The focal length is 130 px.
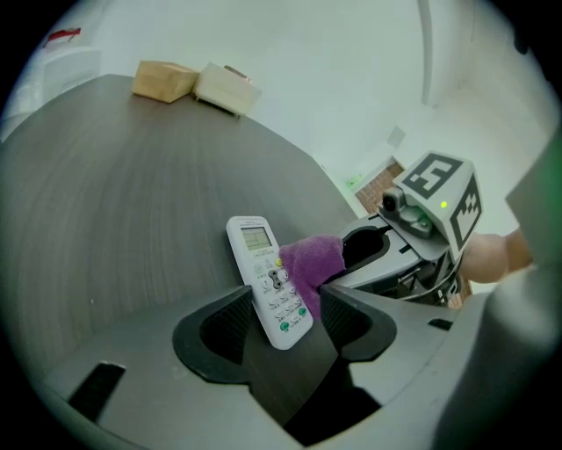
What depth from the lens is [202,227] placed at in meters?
0.120

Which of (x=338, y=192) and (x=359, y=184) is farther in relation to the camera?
(x=359, y=184)

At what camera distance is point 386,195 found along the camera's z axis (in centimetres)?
12.3

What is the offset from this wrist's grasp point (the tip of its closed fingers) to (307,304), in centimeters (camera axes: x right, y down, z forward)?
(1.7, 2.7, 0.9)

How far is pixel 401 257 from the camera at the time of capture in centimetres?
9.1

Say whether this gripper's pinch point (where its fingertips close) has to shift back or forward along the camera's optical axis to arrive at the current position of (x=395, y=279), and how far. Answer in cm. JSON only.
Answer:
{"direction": "back", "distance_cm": 2.1}

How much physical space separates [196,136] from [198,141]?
1.6 cm

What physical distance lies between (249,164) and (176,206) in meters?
0.178

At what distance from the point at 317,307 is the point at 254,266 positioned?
0.240ft

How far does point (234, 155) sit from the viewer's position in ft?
0.776

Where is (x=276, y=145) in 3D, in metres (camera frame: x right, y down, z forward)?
(-0.025, -0.305, 0.473)

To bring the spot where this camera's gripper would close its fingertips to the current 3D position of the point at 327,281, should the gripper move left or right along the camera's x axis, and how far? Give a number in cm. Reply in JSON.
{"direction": "right", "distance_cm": 3.6}

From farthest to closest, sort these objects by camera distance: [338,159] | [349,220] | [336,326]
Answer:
1. [338,159]
2. [349,220]
3. [336,326]

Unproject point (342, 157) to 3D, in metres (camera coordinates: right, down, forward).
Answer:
(0.551, -0.603, 1.078)

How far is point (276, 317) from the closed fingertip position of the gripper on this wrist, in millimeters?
31

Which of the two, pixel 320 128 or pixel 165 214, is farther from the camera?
pixel 320 128

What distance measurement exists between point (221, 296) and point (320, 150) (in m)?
1.065

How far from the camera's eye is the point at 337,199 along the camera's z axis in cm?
62.0

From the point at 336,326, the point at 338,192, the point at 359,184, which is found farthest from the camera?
the point at 359,184

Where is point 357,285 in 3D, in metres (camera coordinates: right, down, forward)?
(0.066, 0.054, 0.101)

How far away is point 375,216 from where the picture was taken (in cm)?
15.2

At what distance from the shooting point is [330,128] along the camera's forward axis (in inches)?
29.37

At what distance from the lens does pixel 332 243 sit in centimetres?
11.7

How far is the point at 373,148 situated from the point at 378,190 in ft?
1.645

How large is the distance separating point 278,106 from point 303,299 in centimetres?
74.6

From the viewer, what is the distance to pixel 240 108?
1.190 ft
